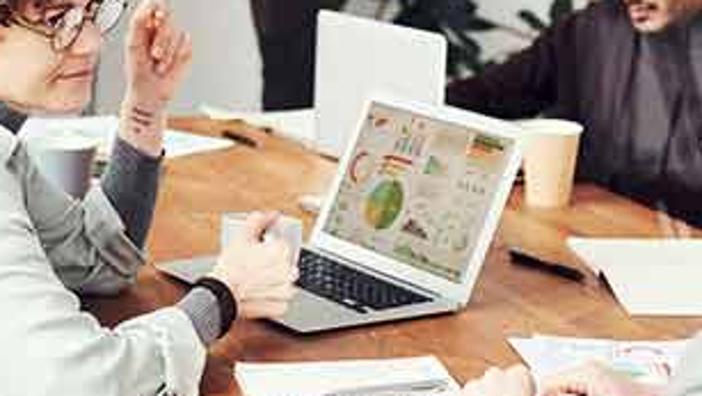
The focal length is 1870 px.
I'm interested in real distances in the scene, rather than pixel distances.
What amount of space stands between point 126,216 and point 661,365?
2.46 feet

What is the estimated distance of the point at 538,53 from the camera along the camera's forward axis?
11.8 feet

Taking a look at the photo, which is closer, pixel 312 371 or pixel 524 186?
pixel 312 371

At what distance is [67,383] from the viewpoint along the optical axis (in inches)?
70.2

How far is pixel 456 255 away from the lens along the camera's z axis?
2.32m

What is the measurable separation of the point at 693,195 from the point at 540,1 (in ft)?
8.95

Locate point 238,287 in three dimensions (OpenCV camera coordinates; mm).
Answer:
(-127, 101, 2123)

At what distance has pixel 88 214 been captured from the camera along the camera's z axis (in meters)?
2.34

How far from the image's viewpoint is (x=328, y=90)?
10.2 feet

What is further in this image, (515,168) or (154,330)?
(515,168)

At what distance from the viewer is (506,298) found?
7.74ft

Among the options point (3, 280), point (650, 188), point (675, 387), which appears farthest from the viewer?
point (650, 188)

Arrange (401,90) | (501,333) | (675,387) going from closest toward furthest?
(675,387)
(501,333)
(401,90)

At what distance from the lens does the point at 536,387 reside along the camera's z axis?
1840mm

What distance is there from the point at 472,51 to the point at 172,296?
333 centimetres

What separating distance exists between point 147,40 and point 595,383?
93 centimetres

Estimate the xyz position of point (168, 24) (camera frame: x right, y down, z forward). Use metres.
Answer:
(-0.25, -0.23, 2.51)

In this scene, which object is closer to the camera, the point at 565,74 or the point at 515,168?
the point at 515,168

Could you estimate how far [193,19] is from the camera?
5.44 meters

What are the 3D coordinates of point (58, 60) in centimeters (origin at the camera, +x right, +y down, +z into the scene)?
(-32, -15, 201)

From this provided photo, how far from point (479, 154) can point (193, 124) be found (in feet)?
4.32

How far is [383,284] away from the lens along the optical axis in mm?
2366

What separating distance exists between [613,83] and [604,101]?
0.13ft
